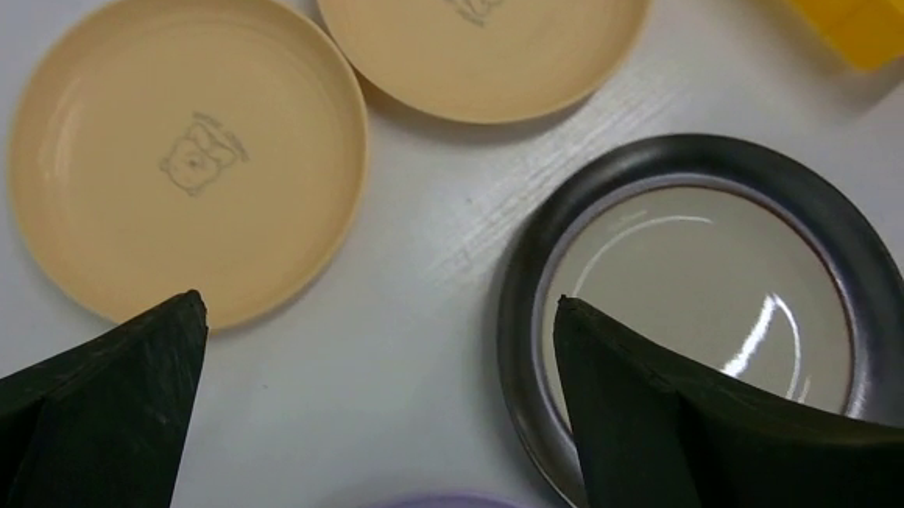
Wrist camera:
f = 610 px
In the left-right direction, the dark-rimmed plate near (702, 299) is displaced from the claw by 172 mm to the right.
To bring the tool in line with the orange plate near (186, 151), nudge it left.
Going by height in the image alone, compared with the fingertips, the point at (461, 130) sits higher.
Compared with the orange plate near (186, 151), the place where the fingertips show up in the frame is lower.
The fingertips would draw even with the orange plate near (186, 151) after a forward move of 185 mm.
